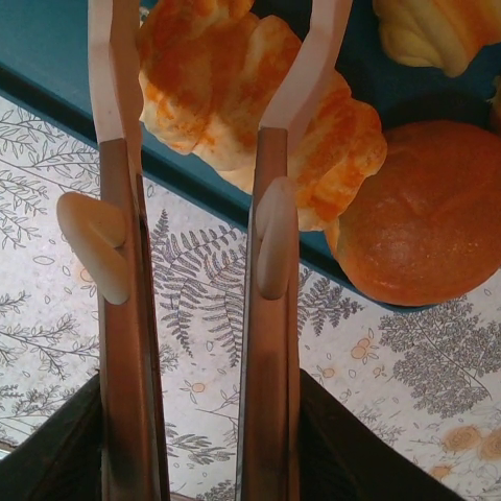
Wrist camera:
Input: Please say which is closer to the gripper's fingertips: the tray at (23, 47) or the golden-orange bread at (429, 227).
Output: golden-orange bread
Input: quick one: gripper goes right, does it move toward the orange fake bread at (437, 33)? Reply YES or NO.
Output: YES.
Input: Considering only the vertical axis of the image, is the golden-orange bread at (429, 227) down or up from the orange fake bread at (437, 33)?
Output: down
